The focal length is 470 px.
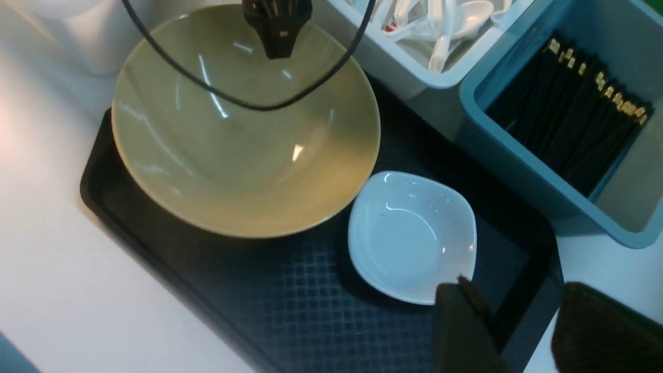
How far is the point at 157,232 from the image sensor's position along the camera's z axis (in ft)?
1.360

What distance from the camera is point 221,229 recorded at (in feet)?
1.141

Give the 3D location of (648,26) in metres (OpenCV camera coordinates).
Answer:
(0.370, -0.193, 0.546)

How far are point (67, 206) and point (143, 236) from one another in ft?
0.230

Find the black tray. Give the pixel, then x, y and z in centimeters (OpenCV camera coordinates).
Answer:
[290,289], at (-3.6, 8.9, 42.4)

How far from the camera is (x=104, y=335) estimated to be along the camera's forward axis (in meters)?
0.379

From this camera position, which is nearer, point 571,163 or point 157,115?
point 157,115

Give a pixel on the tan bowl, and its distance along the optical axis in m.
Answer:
(244, 134), 0.457 m

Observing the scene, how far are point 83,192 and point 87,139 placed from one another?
0.183 ft

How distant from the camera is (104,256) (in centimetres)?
40.0

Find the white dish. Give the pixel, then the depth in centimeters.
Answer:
[412,235], 46.3 centimeters

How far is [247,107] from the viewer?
1.498 feet

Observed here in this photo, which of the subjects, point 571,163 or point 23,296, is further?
point 571,163

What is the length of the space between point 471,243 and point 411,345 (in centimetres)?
11.1

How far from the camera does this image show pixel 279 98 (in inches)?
18.09

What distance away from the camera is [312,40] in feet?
1.435

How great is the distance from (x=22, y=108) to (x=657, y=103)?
70.6cm

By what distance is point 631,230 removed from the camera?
43.9 centimetres

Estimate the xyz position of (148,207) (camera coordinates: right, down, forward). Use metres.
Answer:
(-0.162, 0.014, 0.420)

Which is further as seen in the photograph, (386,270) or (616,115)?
(616,115)
